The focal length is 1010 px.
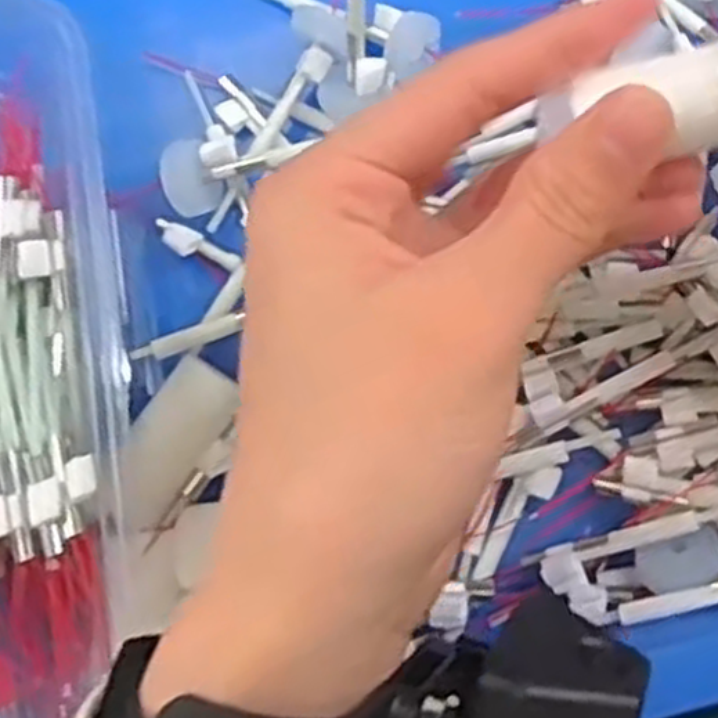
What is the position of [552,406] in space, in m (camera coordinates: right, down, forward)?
(0.049, 0.011, 0.254)

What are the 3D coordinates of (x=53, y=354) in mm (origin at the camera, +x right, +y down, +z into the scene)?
(-69, -3, 254)

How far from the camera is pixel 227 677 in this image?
7.14 inches

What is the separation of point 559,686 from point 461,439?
0.050 meters

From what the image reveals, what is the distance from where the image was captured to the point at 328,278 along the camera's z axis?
0.600 ft

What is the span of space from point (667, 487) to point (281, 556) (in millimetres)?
111

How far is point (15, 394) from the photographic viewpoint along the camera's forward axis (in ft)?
0.812

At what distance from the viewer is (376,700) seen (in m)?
0.197

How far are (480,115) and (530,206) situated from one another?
28mm

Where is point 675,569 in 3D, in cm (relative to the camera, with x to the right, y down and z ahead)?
(7.7, 5.0, 24.7)

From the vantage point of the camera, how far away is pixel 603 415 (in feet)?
0.868

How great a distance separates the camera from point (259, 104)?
29.5cm

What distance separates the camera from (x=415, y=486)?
0.569ft

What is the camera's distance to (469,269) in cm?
17.4

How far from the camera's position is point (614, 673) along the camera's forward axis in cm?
19.6
